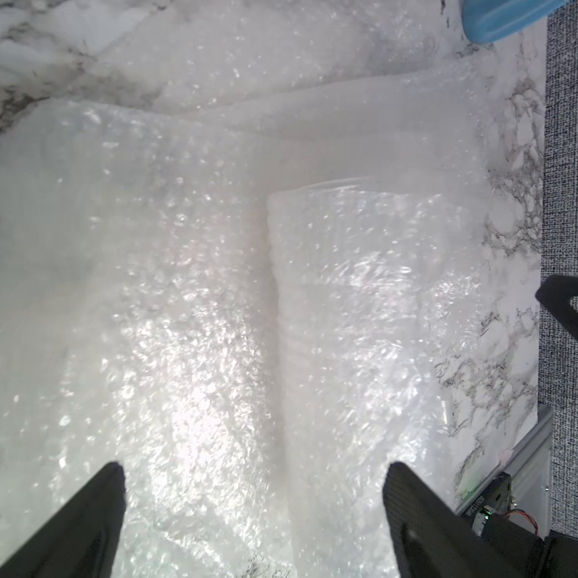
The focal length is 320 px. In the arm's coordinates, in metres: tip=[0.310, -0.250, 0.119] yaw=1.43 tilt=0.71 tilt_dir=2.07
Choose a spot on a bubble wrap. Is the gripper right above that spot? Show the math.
Bubble wrap: pixel (375, 251)
Spot straight below the gripper: (143, 379)
Error right in the image ≈ 0.098 m
Error up in the image ≈ 0.065 m
Image right, in the arm's axes = (cos(yaw), sin(yaw)) = (cos(1.43), sin(1.43)) = (0.140, 0.990)
Image up, in the arm's axes = (-sin(yaw), cos(yaw)) = (-0.990, 0.140)
Move = error right × image right + error up × image up = 0.098 × (0.140, 0.990) + 0.065 × (-0.990, 0.140) = (-0.051, 0.106) m
Goal = tip + move = (0.310, -0.250) + (-0.051, 0.106) = (0.259, -0.144) m
Length of the move = √((-0.051)² + 0.106²) = 0.118 m
Lined up (within 0.02 m)? 0.118 ≥ 0.02, so no
